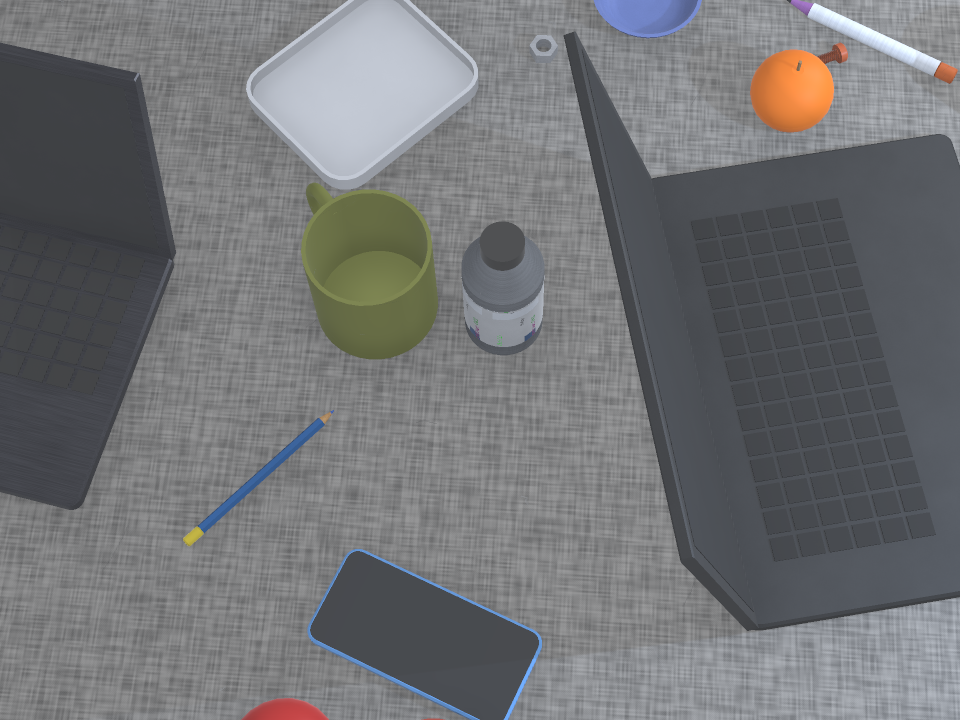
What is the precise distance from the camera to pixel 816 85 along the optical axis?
1151mm

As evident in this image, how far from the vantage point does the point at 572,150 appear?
3.921 feet

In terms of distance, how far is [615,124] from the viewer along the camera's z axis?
3.427 feet

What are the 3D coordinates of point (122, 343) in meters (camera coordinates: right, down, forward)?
(-0.257, -0.012, 1.126)

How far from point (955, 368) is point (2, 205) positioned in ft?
2.30

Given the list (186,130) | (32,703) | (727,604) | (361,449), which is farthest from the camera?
(186,130)

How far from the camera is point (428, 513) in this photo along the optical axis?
3.551 ft

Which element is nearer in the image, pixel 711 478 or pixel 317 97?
pixel 711 478

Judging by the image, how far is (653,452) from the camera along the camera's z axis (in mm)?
1097

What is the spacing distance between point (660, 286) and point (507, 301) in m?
0.10

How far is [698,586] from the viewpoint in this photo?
41.65 inches

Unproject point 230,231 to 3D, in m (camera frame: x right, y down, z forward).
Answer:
(-0.187, -0.096, 1.174)

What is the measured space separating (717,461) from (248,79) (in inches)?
18.40

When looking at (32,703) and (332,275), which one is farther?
(332,275)

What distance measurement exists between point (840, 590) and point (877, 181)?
317 mm

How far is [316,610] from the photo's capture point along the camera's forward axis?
1.05 metres

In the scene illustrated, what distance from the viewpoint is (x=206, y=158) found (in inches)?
47.21

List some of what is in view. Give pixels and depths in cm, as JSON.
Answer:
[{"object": "tray", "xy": [362, 88], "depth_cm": 121.8}, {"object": "pencil", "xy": [256, 480], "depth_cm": 108.7}]
